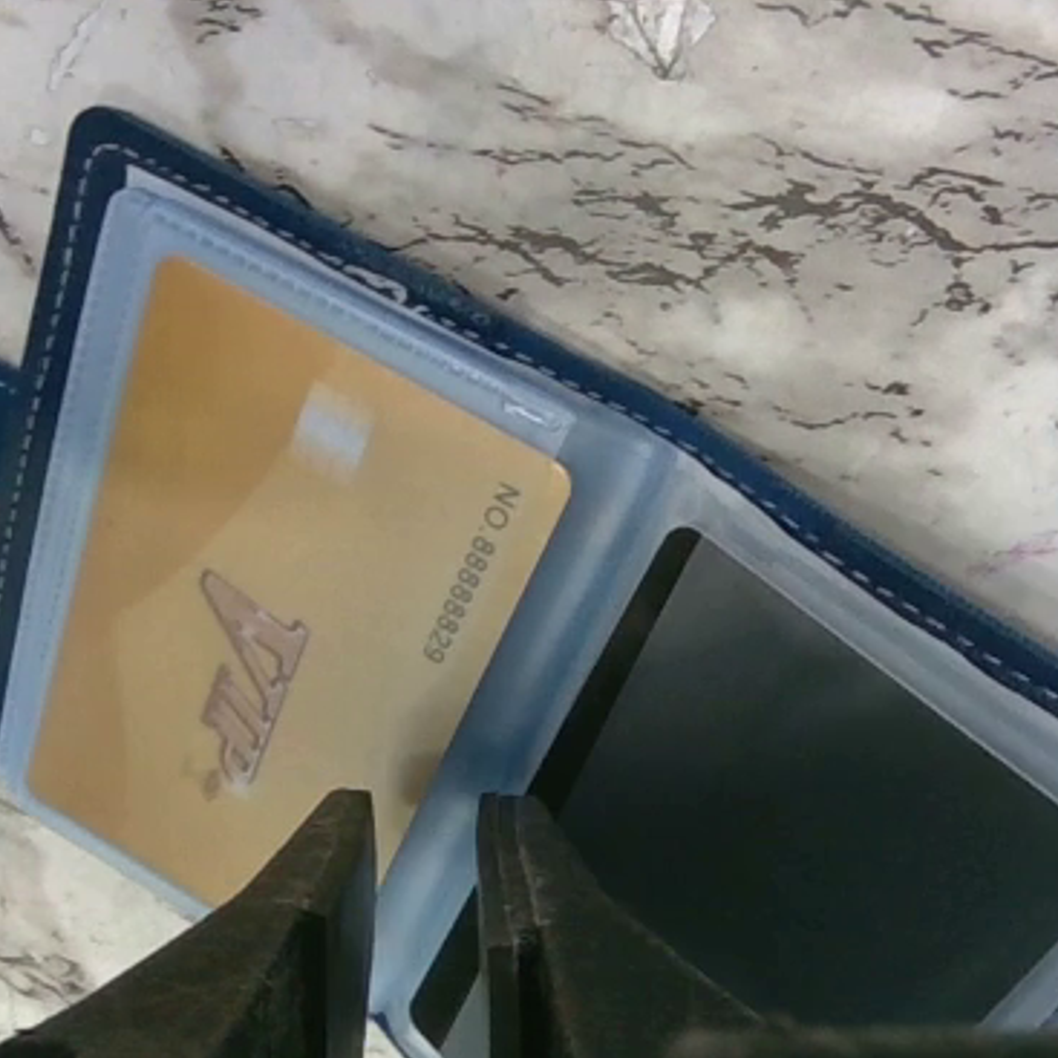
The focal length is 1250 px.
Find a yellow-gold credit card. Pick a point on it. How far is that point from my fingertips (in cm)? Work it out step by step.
Where the fingertips would meet: pixel (430, 817), depth ~ 14.9 cm
Yellow-gold credit card: pixel (321, 517), depth ~ 14.6 cm
Forward = object depth - fingertip depth = 14.6 - 14.9 = -0.3 cm
Right of the fingertips ~ -1.3 cm
Down from the fingertips ~ -3.5 cm
Total distance = sqrt(forward**2 + right**2 + down**2) = sqrt((-0.3)**2 + (-1.3)**2 + (-3.5)**2) = 3.7 cm
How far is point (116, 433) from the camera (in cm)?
15.3
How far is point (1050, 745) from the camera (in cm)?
12.4
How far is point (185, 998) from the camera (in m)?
0.085
